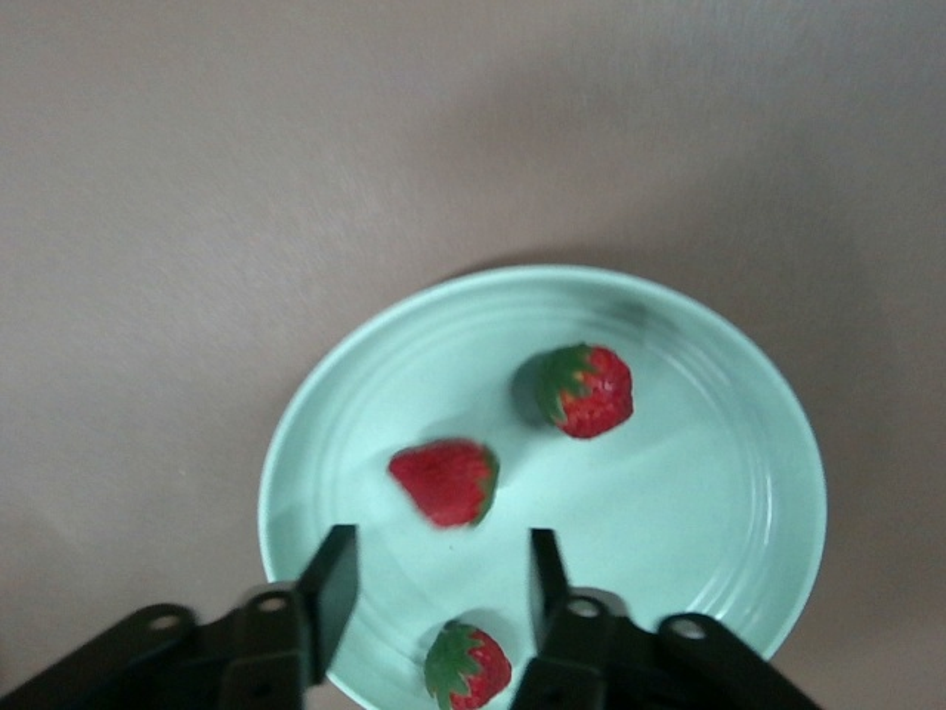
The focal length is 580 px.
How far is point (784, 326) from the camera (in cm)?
20.5
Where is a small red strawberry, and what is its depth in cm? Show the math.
Location: (583, 392)
Endpoints: (584, 343), (584, 438)
Span in the image = 438 - 343 = 95 px
True span ≈ 3.1 cm
Depth = focal length * true span / span in the image = 580 * 3.1 / 95 = 18.9 cm
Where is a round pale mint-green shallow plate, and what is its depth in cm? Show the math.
Location: (688, 509)
Endpoints: (261, 533), (808, 429)
Span in the image = sqrt((808 - 261)^2 + (533 - 429)^2) = 557 px
True span ≈ 19.1 cm
Depth = focal length * true span / span in the image = 580 * 19.1 / 557 = 19.9 cm
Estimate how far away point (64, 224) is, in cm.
19.8
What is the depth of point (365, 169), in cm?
19.2
